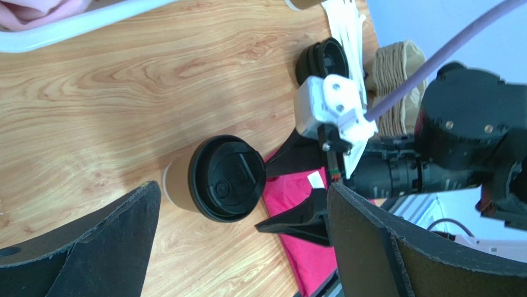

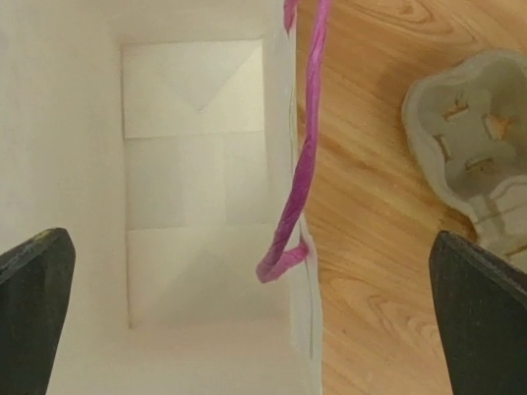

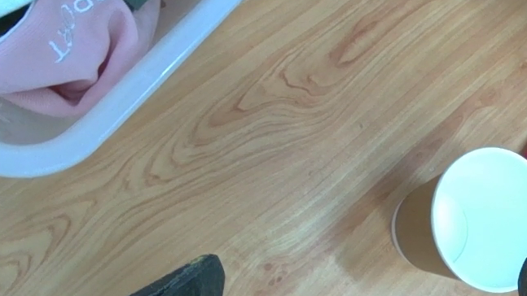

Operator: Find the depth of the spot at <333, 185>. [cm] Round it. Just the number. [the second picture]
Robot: 47
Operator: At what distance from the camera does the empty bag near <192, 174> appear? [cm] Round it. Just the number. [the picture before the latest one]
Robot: 45
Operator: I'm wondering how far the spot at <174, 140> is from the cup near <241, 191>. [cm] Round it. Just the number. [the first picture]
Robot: 13
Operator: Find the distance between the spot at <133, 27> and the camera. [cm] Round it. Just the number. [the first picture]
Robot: 38
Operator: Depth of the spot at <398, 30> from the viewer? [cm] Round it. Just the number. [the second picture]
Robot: 48
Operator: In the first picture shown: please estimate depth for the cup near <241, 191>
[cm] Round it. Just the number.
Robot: 33
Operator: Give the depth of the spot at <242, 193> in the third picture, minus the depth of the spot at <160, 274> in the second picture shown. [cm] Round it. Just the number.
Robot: -8
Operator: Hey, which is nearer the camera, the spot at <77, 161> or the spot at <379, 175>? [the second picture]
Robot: spot at <77, 161>
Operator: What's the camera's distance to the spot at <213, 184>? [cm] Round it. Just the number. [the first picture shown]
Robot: 31
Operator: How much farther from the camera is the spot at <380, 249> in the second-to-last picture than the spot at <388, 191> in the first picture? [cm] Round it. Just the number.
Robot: 17
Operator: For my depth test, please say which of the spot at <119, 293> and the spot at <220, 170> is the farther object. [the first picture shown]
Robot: spot at <220, 170>
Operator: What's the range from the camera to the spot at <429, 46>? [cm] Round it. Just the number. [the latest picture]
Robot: 42
